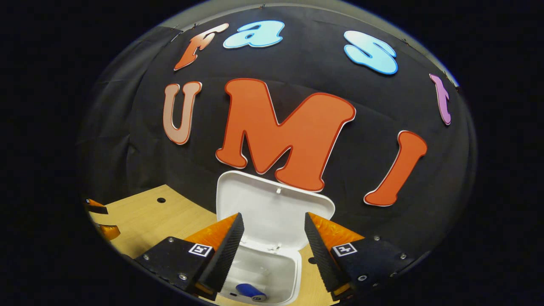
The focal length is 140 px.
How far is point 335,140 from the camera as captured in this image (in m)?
0.30

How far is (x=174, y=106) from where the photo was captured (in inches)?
16.45

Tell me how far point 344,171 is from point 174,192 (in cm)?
87.7

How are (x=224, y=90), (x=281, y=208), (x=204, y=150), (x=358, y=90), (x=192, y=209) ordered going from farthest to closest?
(x=192, y=209), (x=204, y=150), (x=224, y=90), (x=358, y=90), (x=281, y=208)

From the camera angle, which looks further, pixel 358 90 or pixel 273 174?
pixel 273 174

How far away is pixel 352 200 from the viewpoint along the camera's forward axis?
353mm

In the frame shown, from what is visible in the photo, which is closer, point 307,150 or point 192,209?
point 307,150

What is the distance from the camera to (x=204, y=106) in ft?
1.22

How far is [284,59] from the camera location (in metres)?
0.27

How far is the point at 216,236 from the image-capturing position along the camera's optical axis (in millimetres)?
86

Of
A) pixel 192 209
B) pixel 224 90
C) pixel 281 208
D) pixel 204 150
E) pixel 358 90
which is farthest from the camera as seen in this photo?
pixel 192 209

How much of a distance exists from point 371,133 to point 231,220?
360 mm

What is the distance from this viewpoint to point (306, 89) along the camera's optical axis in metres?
0.28

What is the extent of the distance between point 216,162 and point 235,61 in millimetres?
375

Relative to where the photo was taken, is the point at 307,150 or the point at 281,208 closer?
the point at 281,208

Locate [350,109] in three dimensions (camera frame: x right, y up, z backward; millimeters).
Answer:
(186, 127, -268)

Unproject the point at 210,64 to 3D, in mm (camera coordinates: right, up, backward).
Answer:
(-212, 350, -319)

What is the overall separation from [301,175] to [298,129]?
0.449 ft

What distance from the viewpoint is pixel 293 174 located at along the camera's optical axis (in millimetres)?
362

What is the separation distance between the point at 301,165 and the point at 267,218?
18.4 centimetres

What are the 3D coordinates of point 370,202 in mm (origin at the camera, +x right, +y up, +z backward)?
(318, -171, -336)

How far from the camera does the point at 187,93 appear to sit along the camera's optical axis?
0.38 meters

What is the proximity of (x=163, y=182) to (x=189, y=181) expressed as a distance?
0.30 m
